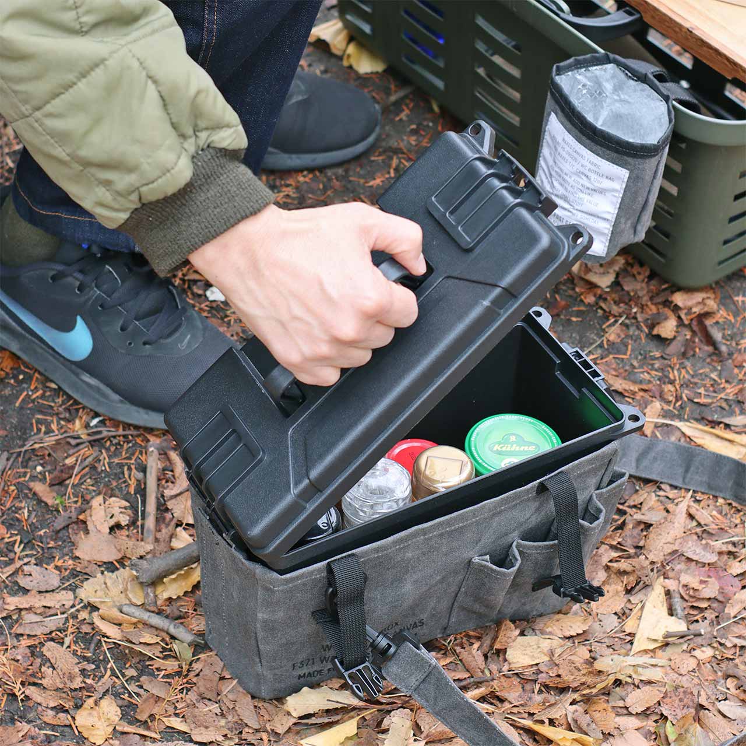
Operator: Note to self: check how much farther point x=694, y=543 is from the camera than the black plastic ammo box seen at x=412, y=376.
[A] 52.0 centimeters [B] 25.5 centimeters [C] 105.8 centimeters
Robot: [B] 25.5 centimeters
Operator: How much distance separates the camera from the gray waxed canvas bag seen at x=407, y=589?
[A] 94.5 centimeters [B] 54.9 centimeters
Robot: [A] 94.5 centimeters
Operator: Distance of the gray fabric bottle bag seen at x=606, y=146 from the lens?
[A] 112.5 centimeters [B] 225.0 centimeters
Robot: [A] 112.5 centimeters
